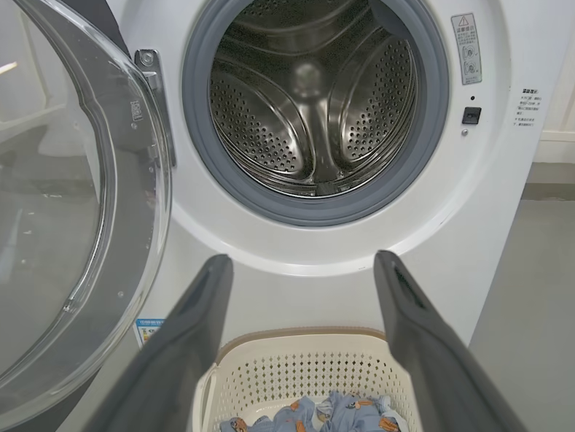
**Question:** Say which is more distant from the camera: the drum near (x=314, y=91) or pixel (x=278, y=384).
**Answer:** The more distant is pixel (x=278, y=384).

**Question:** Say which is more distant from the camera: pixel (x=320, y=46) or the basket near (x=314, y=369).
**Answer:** The more distant is the basket near (x=314, y=369).

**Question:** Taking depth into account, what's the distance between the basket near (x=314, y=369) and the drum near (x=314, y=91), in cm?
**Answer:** Approximately 42.2 centimeters.

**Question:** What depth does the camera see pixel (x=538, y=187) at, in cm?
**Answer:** Its depth is about 125.6 centimeters.

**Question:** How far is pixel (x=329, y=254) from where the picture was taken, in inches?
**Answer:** Pixel (x=329, y=254) sits about 21.2 inches away.

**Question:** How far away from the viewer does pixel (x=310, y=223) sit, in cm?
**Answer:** Estimated at 51.3 centimeters.

